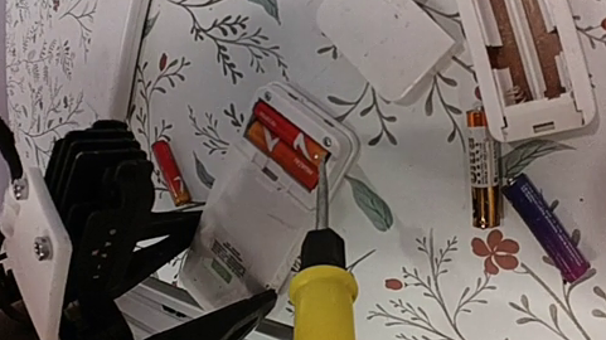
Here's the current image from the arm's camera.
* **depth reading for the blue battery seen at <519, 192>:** 138 mm
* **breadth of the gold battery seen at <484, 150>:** 11 mm
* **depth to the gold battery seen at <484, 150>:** 142 mm
